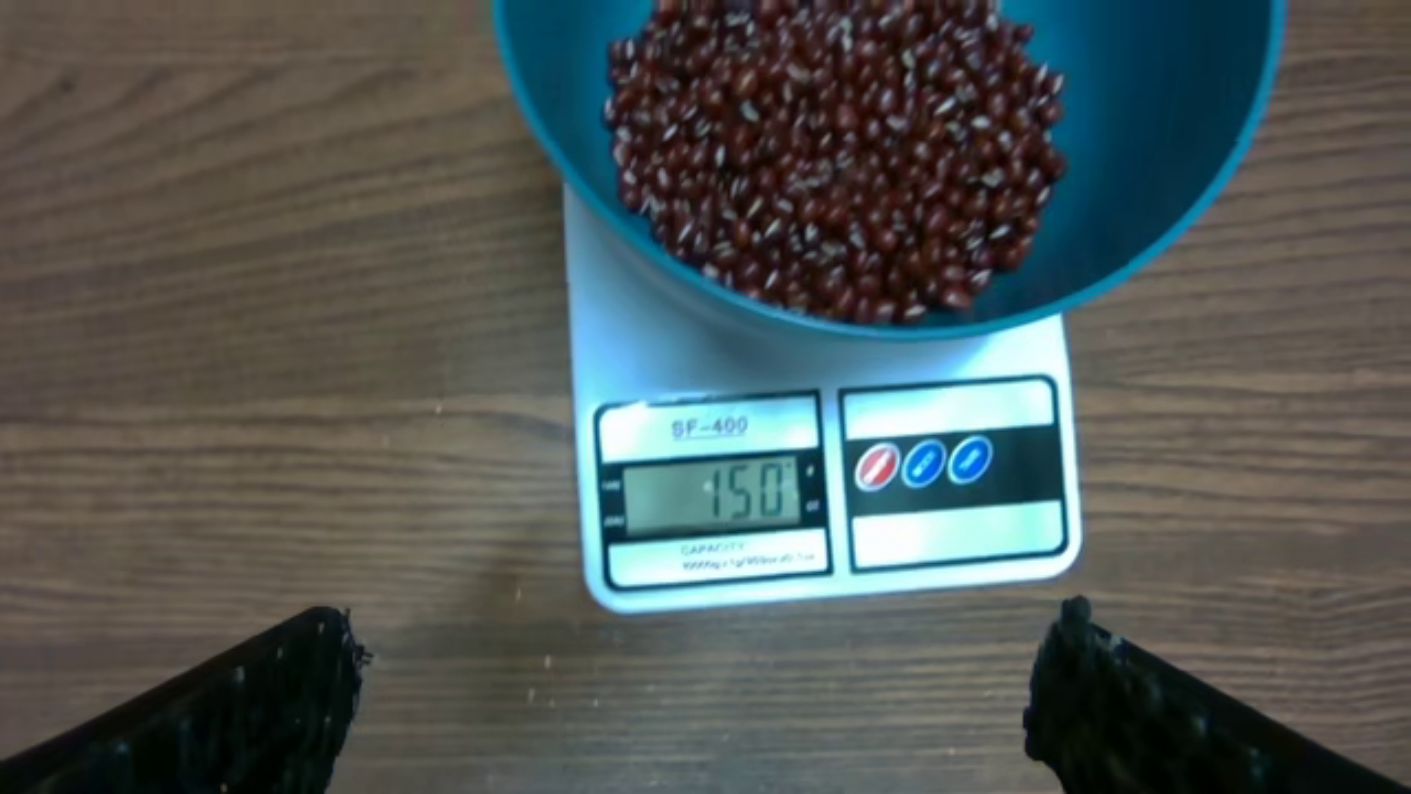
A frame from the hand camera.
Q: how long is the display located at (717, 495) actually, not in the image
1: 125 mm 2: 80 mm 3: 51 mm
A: 3
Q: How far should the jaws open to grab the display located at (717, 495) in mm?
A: 20 mm
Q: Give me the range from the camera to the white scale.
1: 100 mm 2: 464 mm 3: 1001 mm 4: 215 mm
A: 4
